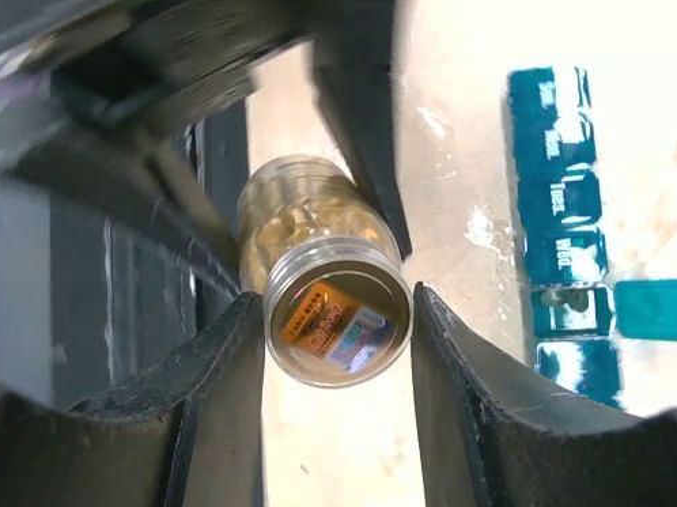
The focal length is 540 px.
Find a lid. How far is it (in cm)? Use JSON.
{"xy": [657, 309], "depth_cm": 24.4}
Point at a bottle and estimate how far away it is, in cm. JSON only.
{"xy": [320, 253], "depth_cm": 13.5}
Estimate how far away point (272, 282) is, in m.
0.141
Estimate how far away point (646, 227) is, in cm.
28.2
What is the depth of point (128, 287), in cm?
35.5
